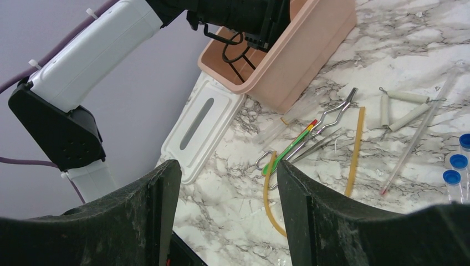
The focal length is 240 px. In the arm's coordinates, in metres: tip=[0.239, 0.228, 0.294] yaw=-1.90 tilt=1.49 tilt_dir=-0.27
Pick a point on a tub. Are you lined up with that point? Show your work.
Tub: at (310, 44)
Going straight down, the gripper lands at: (363, 236)
Error right in the picture ≈ 0.026 m (as if seen from straight overhead; perspective puts the point's pixel left of the landing spot)
Error up in the picture ≈ 0.299 m
Picture right, in the arm's axes = (cos(yaw), sin(yaw)) = (cos(-1.90), sin(-1.90)) = (-0.323, -0.946)
Picture up, in the arm's axes = (-sin(yaw), cos(yaw)) = (0.946, -0.323)
Move = error right × picture right + error up × picture up = 0.026 × (-0.323, -0.946) + 0.299 × (0.946, -0.323) = (0.274, -0.121) m
Target = tip + move = (0.239, 0.228) + (0.274, -0.121) = (0.513, 0.107) m
Distance to move = √(0.274² + (-0.121)²) = 0.300 m
Lined up (within 0.02 m)? 0.300 ≥ 0.02, so no
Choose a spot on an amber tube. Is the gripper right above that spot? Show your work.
Amber tube: at (357, 144)
Going straight down, the gripper lands at: (363, 236)
Error right in the picture ≈ 0.032 m (as if seen from straight overhead; perspective puts the point's pixel left of the landing spot)
Error up in the picture ≈ 0.131 m
Picture right, in the arm's axes = (cos(yaw), sin(yaw)) = (cos(-1.90), sin(-1.90)) = (-0.323, -0.946)
Picture up, in the arm's axes = (-sin(yaw), cos(yaw)) = (0.946, -0.323)
Move = error right × picture right + error up × picture up = 0.032 × (-0.323, -0.946) + 0.131 × (0.946, -0.323) = (0.114, -0.073) m
Target = tip + move = (0.239, 0.228) + (0.114, -0.073) = (0.353, 0.155) m
Distance to move = √(0.114² + (-0.073)²) = 0.135 m
Lined up (within 0.02 m)? 0.135 ≥ 0.02, so no
